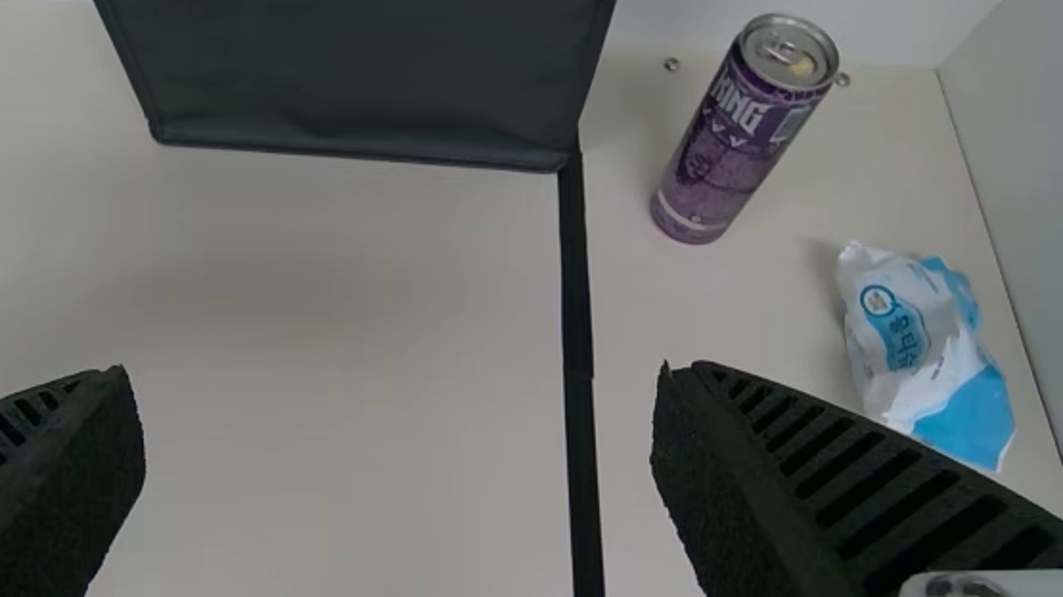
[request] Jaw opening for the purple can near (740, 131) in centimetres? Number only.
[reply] 5.6
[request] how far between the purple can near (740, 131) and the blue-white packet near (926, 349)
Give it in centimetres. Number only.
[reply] 17.2
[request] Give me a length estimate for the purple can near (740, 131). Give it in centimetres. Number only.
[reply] 15.7
